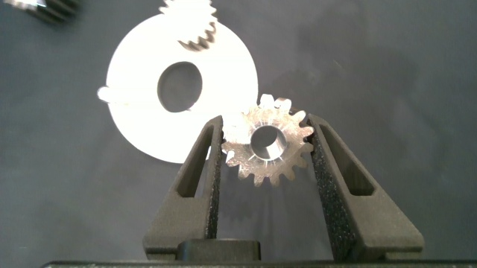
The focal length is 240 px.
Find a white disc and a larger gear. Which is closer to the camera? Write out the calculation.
White disc: pixel (159, 130), depth ≈ 22.2 cm
Larger gear: pixel (267, 160), depth ≈ 10.9 cm
Comparison: 10.9 < 22.2
Answer: larger gear
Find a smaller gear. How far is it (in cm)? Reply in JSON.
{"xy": [188, 13], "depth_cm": 19.8}
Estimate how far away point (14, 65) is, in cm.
25.1
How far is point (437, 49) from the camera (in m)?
0.205
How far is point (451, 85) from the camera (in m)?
0.203
